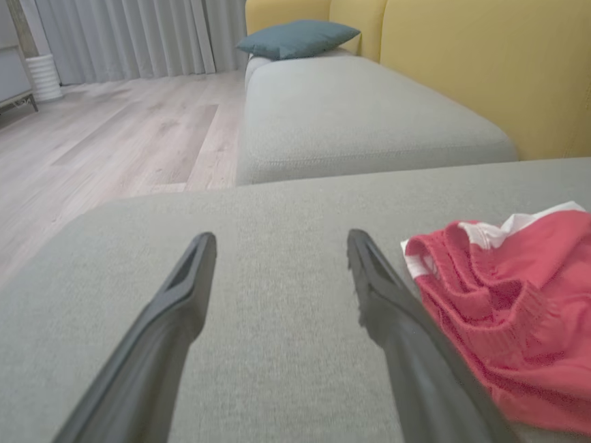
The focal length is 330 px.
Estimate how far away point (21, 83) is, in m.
2.455
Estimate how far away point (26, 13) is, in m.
2.998
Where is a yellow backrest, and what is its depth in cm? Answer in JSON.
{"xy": [560, 38], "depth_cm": 56.9}
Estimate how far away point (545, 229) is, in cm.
25.3
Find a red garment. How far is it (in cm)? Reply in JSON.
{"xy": [572, 345], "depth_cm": 18.8}
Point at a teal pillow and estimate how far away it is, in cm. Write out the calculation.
Location: (302, 38)
Opposite edges: (237, 46), (359, 31)
Apparent size = sqrt((359 - 237)^2 + (46 - 31)^2) = 123 px
True size: about 64.3 cm
Distance from the camera = focal length * true size / apparent size = 330 * 64.3 / 123 = 172.5 cm
